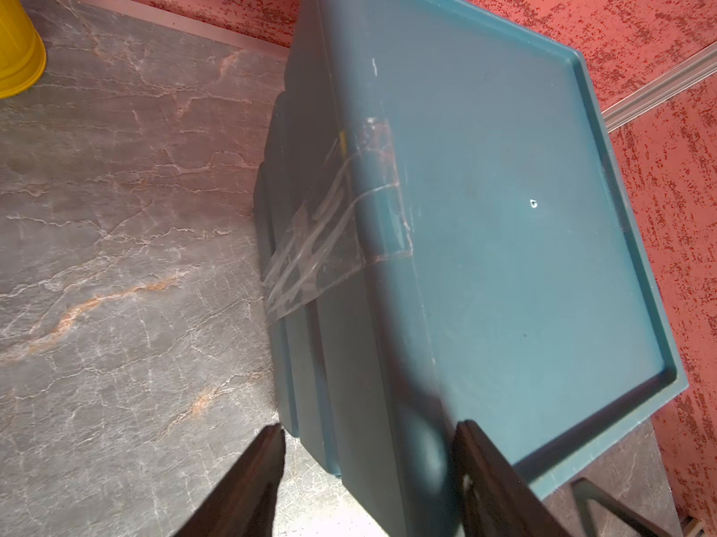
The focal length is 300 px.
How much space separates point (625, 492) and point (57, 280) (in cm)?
76.2

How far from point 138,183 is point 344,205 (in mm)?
261

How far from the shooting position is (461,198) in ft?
0.404

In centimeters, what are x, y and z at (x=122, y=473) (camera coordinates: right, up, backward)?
(-17.4, -14.2, -22.9)

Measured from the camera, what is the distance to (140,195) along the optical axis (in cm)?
27.2

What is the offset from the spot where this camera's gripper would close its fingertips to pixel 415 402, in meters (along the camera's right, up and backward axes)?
(0.012, 0.016, 0.014)

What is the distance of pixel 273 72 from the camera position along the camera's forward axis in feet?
1.166

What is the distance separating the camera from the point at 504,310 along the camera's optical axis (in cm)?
11.9

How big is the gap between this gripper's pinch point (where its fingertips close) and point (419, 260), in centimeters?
5.7

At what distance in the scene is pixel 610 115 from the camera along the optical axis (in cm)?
60.9

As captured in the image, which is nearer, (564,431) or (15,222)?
(564,431)

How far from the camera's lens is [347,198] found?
9.9 cm

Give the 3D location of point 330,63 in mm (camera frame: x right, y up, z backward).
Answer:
(-10, 70, -109)

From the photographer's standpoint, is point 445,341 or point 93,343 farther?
point 93,343

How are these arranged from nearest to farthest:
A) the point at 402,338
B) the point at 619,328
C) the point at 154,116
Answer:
the point at 402,338, the point at 619,328, the point at 154,116

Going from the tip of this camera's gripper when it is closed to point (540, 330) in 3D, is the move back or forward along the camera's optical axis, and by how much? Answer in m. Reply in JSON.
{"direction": "forward", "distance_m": 0.030}

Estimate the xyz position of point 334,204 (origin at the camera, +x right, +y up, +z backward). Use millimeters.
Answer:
(-9, 22, -110)

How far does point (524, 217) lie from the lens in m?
0.138

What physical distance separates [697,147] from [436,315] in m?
0.741

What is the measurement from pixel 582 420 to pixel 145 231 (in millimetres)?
327

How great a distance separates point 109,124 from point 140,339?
18.1 centimetres

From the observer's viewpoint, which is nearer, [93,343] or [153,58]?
[93,343]

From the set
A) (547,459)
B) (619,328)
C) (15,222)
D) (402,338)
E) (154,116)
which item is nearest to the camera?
(402,338)

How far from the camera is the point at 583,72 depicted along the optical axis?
18.8 cm

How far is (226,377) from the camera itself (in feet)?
0.883

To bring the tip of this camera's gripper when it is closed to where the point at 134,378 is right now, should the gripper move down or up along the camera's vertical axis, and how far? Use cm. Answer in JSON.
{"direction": "down", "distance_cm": 3.2}

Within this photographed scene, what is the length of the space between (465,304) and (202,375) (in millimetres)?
241
